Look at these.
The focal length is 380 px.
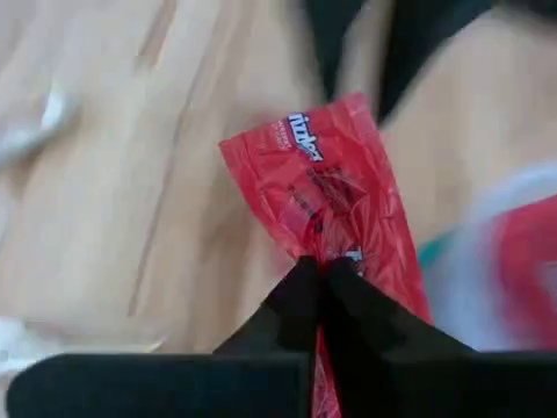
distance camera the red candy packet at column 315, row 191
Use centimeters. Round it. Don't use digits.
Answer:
Eleven centimetres
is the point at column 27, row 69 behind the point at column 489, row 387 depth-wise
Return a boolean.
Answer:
True
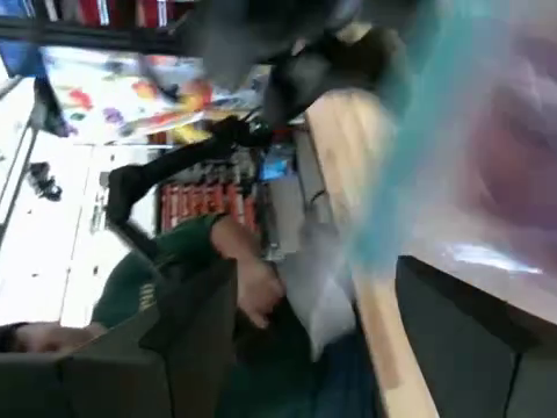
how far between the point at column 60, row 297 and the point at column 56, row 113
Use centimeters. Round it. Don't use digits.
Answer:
One hundred seventy-nine centimetres
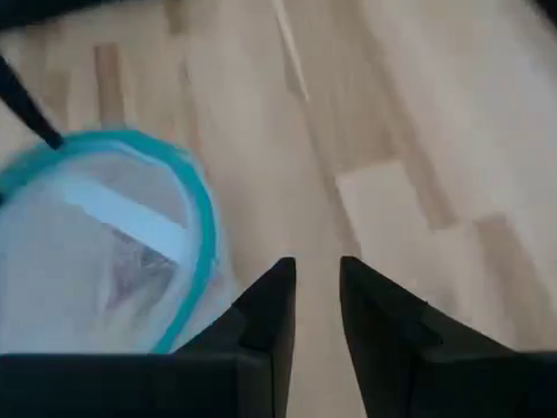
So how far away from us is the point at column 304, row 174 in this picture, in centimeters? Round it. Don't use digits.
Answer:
Twenty-three centimetres
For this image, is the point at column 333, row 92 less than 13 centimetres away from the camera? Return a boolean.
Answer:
False
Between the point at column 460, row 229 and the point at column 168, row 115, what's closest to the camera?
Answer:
The point at column 460, row 229
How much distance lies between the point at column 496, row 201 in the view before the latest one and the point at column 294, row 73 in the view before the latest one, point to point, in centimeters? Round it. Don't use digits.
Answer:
Fifteen centimetres
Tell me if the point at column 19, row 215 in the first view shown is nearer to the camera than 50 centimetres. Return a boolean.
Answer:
True
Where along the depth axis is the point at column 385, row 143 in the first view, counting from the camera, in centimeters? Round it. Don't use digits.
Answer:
Twenty-seven centimetres
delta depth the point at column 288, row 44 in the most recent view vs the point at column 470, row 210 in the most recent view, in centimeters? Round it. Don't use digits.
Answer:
Seven centimetres
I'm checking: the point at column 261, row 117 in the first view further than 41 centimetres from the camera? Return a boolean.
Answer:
False
